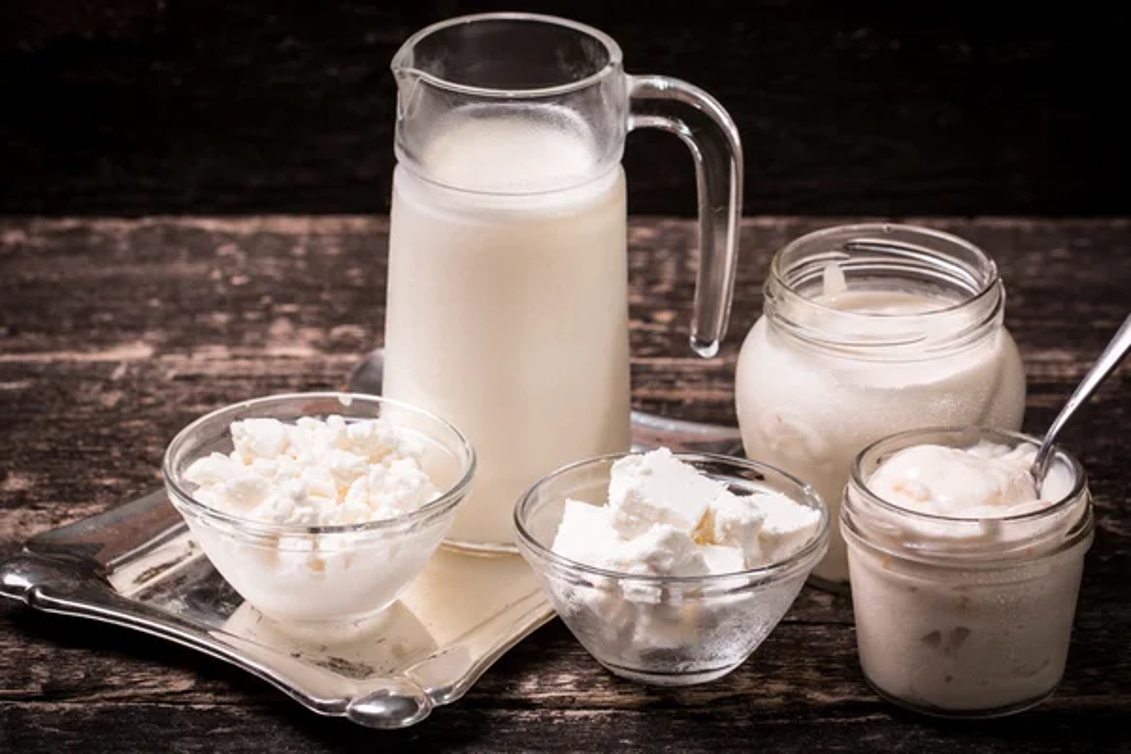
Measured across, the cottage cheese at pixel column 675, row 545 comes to 9.8 centimetres.
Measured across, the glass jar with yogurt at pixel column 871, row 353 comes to 12.8 centimetres.
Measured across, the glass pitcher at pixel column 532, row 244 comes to 14.1 centimetres.
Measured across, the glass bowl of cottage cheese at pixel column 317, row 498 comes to 11.8 centimetres.
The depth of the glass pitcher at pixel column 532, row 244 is 112.1 centimetres.
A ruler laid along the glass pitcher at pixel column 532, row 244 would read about 22.1 centimetres.
